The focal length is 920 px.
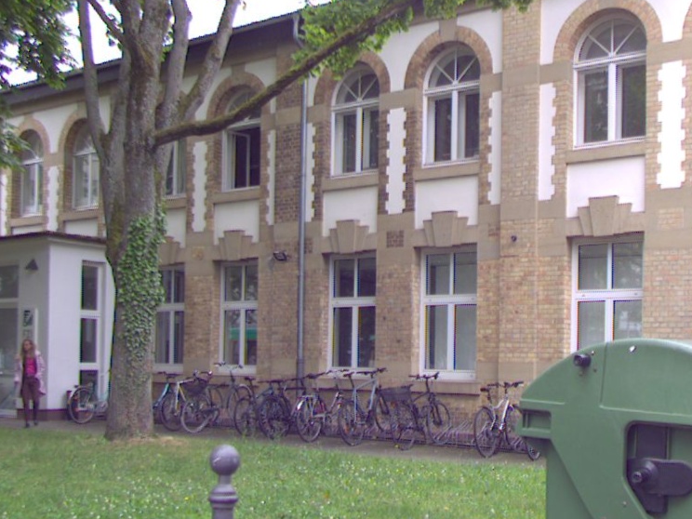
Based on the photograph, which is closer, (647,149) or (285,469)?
(285,469)

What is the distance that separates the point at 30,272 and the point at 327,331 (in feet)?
21.8

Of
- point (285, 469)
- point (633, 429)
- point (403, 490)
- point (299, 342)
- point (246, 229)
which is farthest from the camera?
point (246, 229)

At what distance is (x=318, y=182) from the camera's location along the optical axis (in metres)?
17.8

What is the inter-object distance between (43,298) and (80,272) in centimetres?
100

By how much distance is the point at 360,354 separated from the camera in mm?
20669

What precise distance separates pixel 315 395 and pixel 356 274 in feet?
9.34

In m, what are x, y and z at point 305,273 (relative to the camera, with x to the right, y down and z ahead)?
(-0.76, 0.28, 17.88)

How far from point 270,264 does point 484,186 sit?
489 cm

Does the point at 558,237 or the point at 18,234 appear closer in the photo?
the point at 558,237

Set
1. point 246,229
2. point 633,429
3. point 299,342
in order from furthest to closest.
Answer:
point 246,229 → point 299,342 → point 633,429

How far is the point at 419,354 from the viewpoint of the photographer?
16.4m

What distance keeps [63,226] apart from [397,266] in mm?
9675

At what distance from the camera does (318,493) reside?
26.1 feet

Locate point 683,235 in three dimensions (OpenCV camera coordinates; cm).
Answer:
(503, -34, 1362)

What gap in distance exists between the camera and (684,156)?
13.7 meters

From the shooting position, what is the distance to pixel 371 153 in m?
19.3

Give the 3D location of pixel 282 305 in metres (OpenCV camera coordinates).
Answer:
(-1.23, 0.87, 18.03)

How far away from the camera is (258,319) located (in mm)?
18439

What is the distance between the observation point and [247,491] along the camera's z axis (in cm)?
770

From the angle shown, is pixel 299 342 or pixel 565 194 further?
pixel 299 342

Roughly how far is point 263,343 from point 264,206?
2.63m

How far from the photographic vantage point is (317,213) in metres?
17.8
